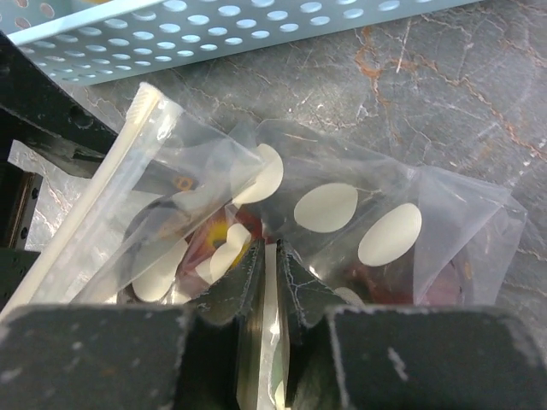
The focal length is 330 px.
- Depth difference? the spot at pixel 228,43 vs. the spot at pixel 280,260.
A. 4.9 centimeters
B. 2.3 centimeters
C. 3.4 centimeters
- A
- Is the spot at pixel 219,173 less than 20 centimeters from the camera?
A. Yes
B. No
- A
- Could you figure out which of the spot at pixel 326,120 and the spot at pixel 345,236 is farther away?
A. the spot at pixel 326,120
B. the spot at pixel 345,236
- A
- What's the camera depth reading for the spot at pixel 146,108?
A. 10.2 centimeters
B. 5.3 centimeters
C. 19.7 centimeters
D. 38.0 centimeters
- A
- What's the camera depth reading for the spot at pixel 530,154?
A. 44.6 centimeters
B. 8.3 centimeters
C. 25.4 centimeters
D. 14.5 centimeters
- D
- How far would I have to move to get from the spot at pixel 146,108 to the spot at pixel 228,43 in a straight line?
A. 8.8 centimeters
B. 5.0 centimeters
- A
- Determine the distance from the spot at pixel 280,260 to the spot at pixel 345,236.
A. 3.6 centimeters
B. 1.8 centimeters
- A
